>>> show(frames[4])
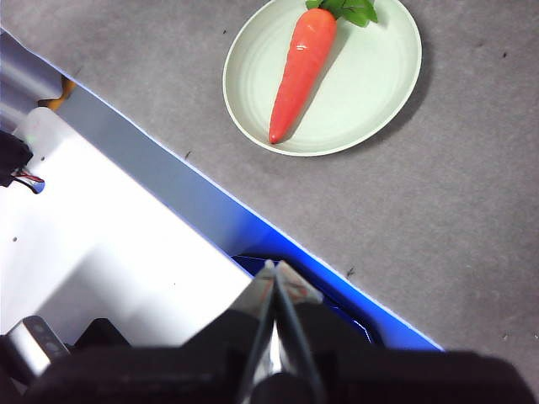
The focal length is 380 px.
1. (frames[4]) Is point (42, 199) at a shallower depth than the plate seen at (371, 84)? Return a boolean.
False
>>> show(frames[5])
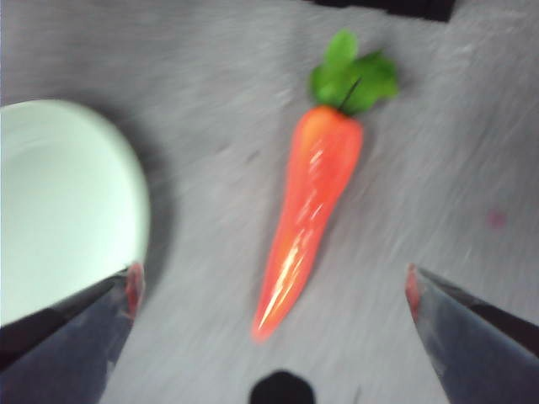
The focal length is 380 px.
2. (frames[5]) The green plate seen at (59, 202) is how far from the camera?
Somewhere near 28.6 cm.
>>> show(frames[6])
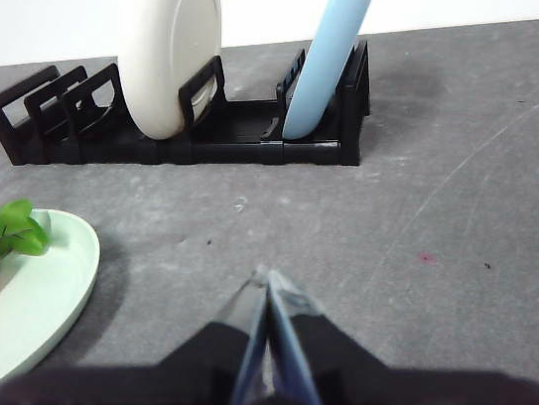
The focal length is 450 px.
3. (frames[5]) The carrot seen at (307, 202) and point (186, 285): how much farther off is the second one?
Point (186, 285) sits 3.7 cm further back.
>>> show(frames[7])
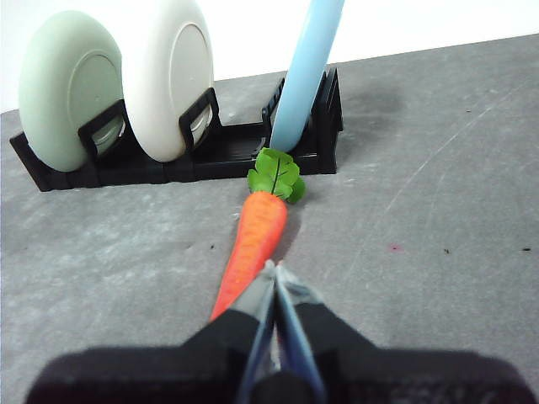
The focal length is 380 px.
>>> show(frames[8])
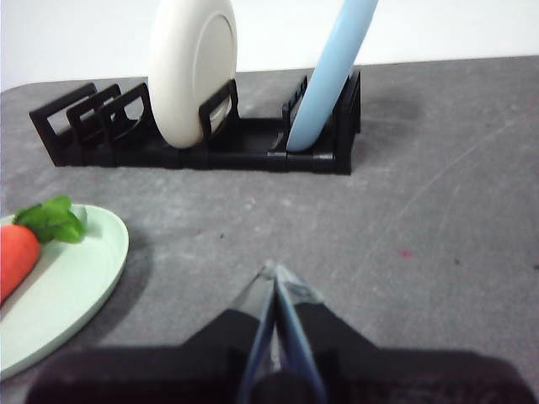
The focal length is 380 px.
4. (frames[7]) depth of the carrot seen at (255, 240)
Somewhere near 29.5 cm.
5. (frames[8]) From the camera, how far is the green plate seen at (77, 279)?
31.9 cm.
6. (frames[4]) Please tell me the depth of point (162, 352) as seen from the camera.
Approximately 5.7 cm.
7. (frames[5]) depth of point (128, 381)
25.8 cm or so.
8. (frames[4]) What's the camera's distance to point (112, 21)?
Roughly 51.1 cm.
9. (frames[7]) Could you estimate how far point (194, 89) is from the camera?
44.4 cm from the camera.
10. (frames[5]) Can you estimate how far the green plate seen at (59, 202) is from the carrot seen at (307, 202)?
19.1 cm or so.
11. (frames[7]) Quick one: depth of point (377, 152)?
Looks like 42.4 cm.
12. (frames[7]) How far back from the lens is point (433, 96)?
I'd estimate 51.3 cm.
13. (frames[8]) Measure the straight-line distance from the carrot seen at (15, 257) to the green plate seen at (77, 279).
Around 5.1 cm.
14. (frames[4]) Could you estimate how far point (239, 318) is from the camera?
9.1 cm, roughly.
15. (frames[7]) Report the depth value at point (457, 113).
I'd estimate 46.0 cm.
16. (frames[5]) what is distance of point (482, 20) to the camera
Close to 25.0 cm.
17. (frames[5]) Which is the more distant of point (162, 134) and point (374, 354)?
Point (162, 134) sits farther back.
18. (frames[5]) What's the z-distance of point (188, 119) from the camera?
Somewhere near 28.0 cm.
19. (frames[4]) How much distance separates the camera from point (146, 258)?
40.1 cm or so.
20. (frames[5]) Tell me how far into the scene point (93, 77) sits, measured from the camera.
The depth is 30.2 cm.
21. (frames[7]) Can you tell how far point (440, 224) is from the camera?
Estimated at 30.9 cm.
